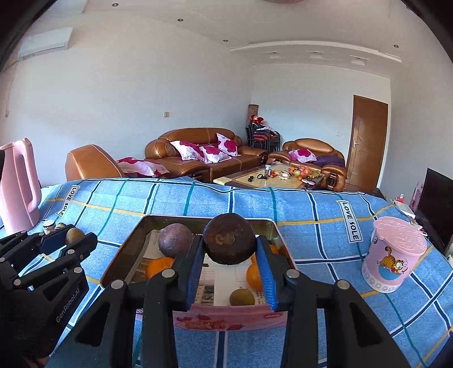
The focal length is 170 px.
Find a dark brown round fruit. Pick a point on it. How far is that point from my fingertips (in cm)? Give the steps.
Where the fingertips would meet: at (229, 242), depth ≈ 12.9 cm
Dark brown round fruit: at (228, 235), depth ≈ 11.3 cm
Forward = object depth - fingertip depth = 11.3 - 12.9 = -1.6 cm
Right of the fingertips ≈ -0.1 cm
Down from the fingertips ≈ -1.0 cm
Total distance = √(forward² + right² + down²) = √((-1.6)² + (-0.1)² + (-1.0)²) = 1.9 cm
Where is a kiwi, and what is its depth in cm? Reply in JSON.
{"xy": [241, 297], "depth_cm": 15.5}
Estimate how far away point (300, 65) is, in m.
3.131
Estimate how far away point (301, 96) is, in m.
3.409
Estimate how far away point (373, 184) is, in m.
3.024
